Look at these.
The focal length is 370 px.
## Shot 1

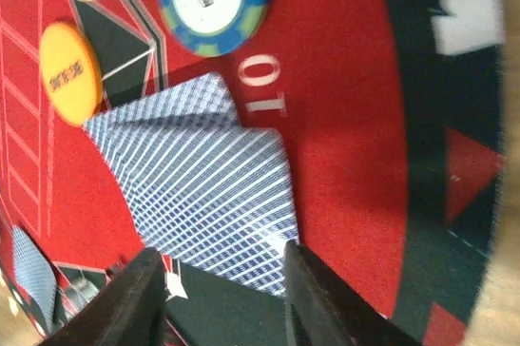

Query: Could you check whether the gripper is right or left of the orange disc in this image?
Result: right
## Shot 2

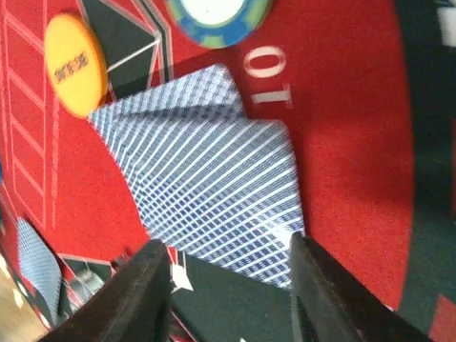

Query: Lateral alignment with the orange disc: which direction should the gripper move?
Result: left
